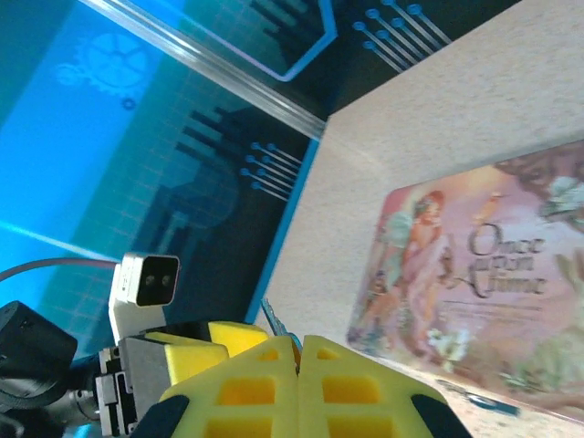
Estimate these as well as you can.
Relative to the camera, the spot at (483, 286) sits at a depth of twenty-six centimetres.
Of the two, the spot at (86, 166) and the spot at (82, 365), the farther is the spot at (86, 166).
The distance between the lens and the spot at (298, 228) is seventy-nine centimetres.
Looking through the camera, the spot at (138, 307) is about twenty-nine centimetres away.
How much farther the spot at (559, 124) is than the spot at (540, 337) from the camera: fourteen centimetres.
